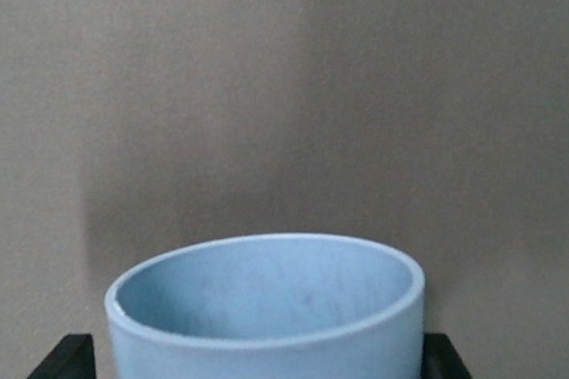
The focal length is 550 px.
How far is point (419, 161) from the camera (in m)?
0.177
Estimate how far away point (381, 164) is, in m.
0.177
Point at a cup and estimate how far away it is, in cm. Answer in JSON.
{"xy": [268, 349], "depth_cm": 10.7}
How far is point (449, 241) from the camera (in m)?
0.178
